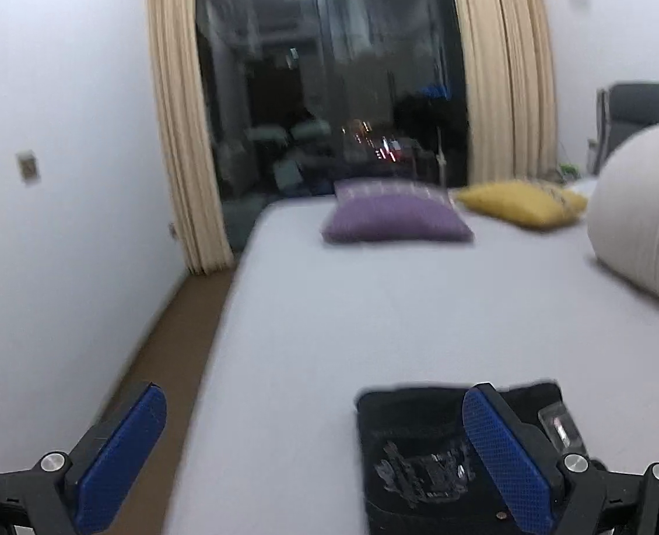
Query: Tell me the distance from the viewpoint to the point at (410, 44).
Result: Approximately 243.0 cm.
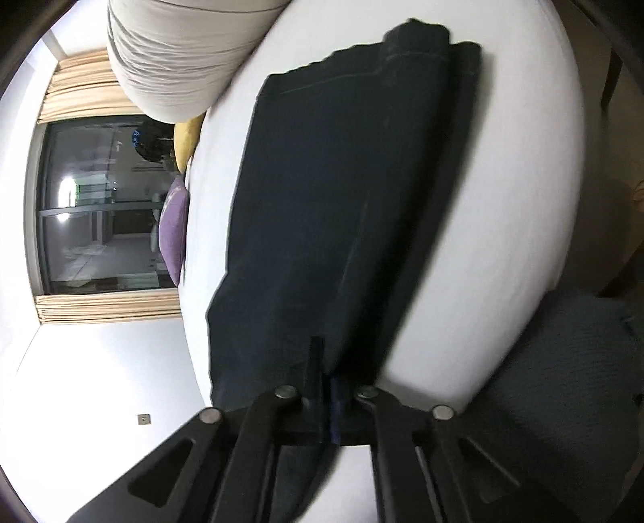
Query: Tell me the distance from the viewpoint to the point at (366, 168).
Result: Approximately 9.0 cm.
